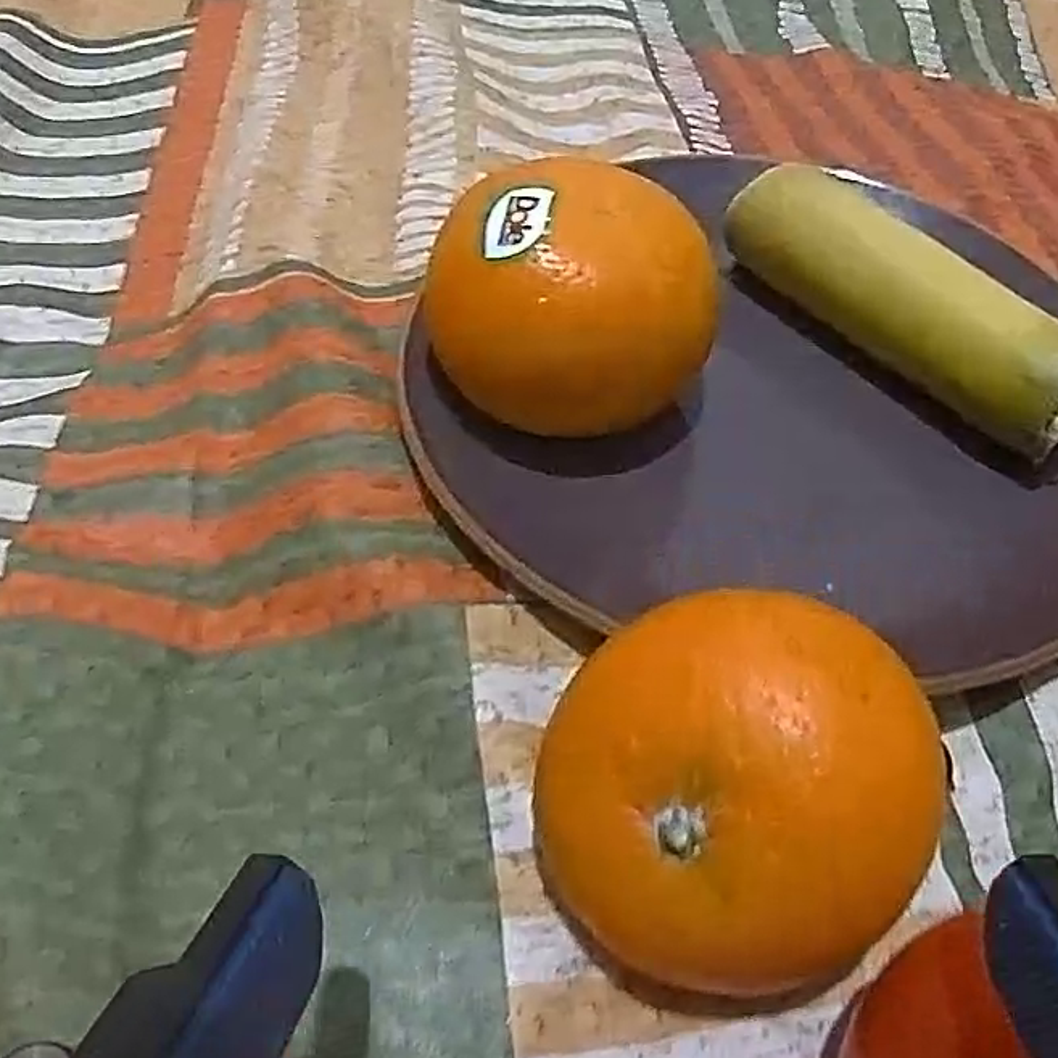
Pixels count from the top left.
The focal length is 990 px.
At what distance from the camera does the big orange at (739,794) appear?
Around 13.0 centimeters
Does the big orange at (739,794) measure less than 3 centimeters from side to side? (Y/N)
N
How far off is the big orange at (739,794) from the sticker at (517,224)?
Around 12.7 centimeters
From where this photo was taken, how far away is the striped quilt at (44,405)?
Around 22.1 centimeters
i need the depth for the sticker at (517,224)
Around 19.2 centimeters
